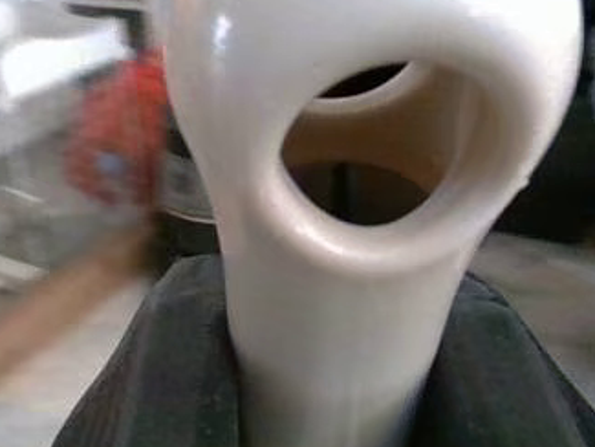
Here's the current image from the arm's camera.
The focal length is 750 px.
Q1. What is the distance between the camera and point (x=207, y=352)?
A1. 7.2 centimetres

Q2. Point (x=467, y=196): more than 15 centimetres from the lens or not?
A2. no

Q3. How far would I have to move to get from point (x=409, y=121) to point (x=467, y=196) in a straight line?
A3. 0.8 centimetres

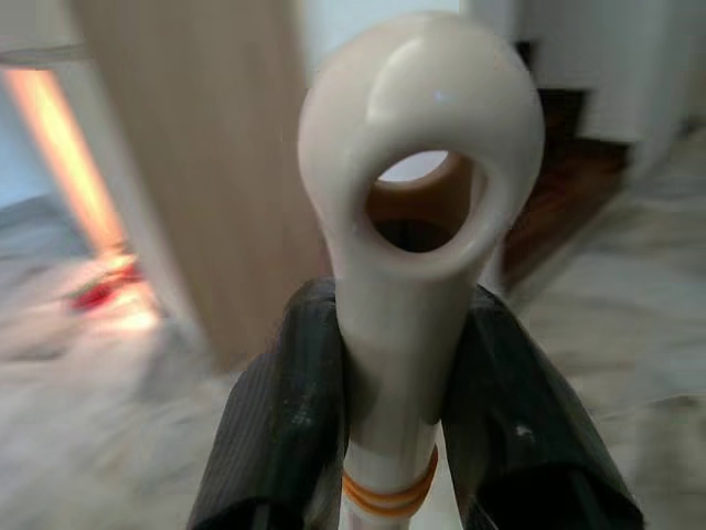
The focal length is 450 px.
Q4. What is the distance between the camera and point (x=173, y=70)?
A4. 85.5 centimetres

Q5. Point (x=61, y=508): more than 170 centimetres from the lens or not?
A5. no

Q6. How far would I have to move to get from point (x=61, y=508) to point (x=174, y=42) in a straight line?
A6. 95.5 centimetres

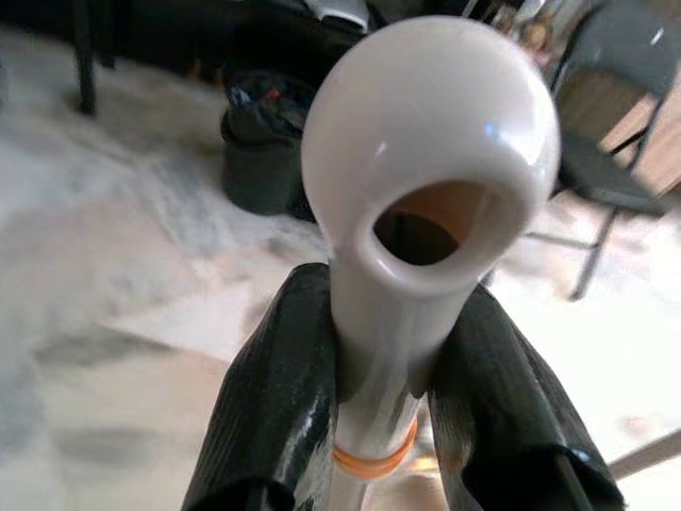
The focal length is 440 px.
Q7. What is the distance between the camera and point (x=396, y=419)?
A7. 8.9 centimetres

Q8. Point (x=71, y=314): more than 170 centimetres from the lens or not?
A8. no

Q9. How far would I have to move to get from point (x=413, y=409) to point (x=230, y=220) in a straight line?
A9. 102.6 centimetres

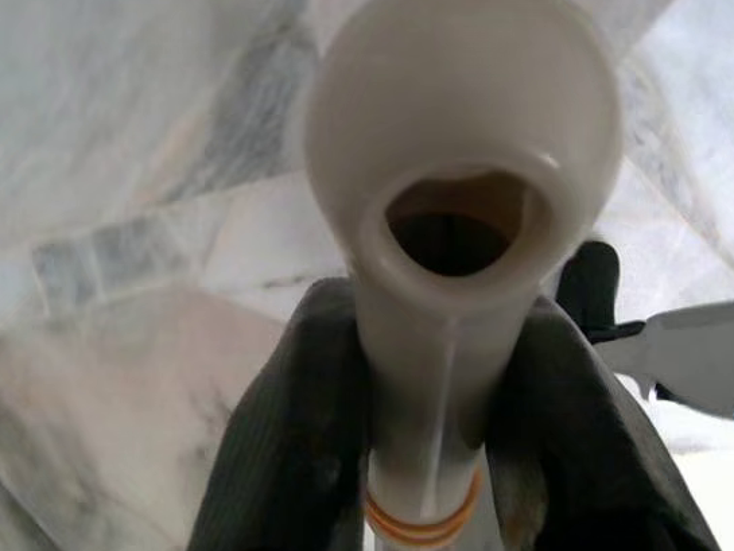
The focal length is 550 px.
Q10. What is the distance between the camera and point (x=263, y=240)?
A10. 62.7 centimetres

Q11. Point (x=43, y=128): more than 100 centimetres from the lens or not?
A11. no

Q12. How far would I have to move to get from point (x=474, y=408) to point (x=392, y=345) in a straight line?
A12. 1.8 centimetres

